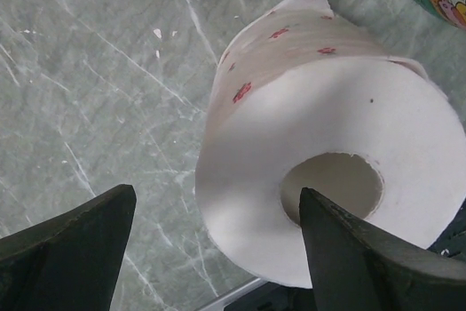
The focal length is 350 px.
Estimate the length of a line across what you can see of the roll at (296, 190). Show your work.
Real size ≈ 10.0 cm
Endpoints: (239, 266), (397, 57)
Apparent size = √((397 − 239)² + (266 − 57)²) = 262 px
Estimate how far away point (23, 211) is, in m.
0.294
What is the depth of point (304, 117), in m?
0.117
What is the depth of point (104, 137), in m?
0.257
